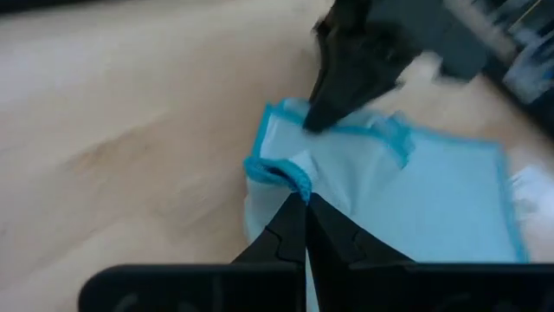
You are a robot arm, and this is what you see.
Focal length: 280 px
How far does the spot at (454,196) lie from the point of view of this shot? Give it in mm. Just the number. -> 266
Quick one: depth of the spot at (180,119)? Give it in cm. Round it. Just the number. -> 20
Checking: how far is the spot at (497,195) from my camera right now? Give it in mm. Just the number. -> 290
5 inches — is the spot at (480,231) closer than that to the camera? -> No
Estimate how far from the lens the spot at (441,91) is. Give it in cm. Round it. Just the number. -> 35
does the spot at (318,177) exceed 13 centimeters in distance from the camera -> Yes
